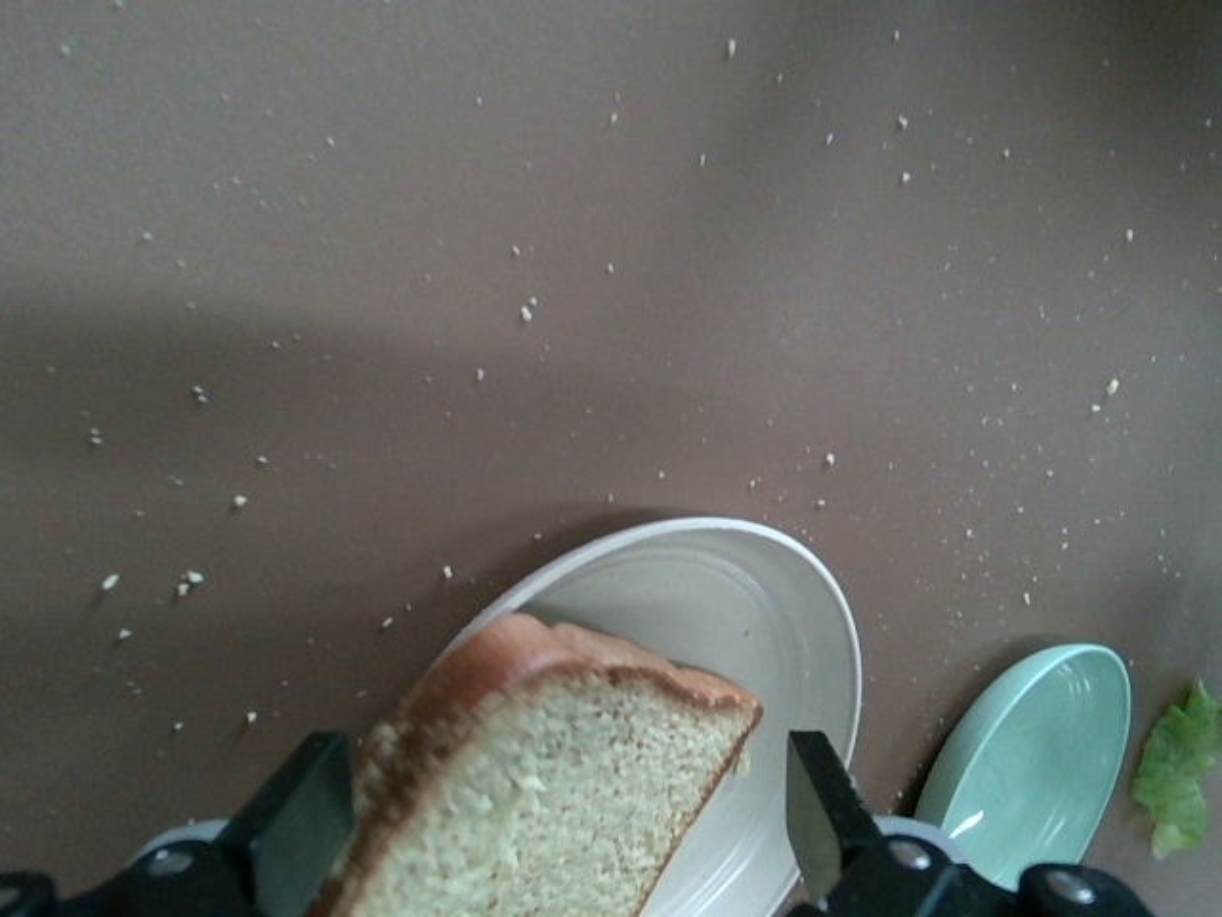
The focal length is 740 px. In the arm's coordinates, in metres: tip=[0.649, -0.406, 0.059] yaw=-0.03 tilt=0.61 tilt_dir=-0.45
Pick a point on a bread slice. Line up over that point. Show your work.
Bread slice: at (545, 768)
Spot straight below the gripper: (526, 694)
Error right in the picture ≈ 0.004 m
Error up in the picture ≈ -0.025 m
Picture right, in the arm's axes = (cos(yaw), sin(yaw)) = (cos(-0.03), sin(-0.03)) = (1.000, -0.030)
Picture up, in the arm's axes = (-sin(yaw), cos(yaw)) = (0.030, 1.000)
Move = error right × picture right + error up × picture up = 0.004 × (1.000, -0.030) + (-0.025) × (0.030, 1.000) = (0.003, -0.025) m
Goal = tip + move = (0.649, -0.406) + (0.003, -0.025) = (0.652, -0.431) m
Distance to move = √(0.003² + (-0.025)²) = 0.025 m
Lined up already (within 0.02 m)? 0.025 ≥ 0.02, so no
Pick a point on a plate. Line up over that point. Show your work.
Plate: at (722, 597)
Spot straight below the gripper: (526, 694)
Error right in the picture ≈ 0.096 m
Error up in the picture ≈ -0.019 m (as if seen from straight overhead; perspective puts the point's pixel above the landing spot)
Picture right, in the arm's axes = (cos(yaw), sin(yaw)) = (cos(-0.03), sin(-0.03)) = (1.000, -0.030)
Picture up, in the arm's axes = (-sin(yaw), cos(yaw)) = (0.030, 1.000)
Move = error right × picture right + error up × picture up = 0.096 × (1.000, -0.030) + (-0.019) × (0.030, 1.000) = (0.095, -0.022) m
Goal = tip + move = (0.649, -0.406) + (0.095, -0.022) = (0.744, -0.428) m
Distance to move = √(0.095² + (-0.022)²) = 0.098 m
Lined up already (within 0.02 m)? 0.098 ≥ 0.02, so no
